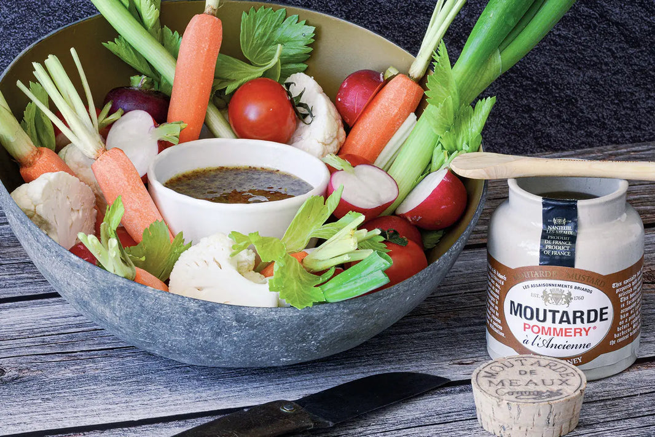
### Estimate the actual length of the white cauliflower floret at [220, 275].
about 5.3 centimetres

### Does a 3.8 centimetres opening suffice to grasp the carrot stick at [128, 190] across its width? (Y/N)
Y

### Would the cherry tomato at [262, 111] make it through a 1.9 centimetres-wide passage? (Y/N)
N

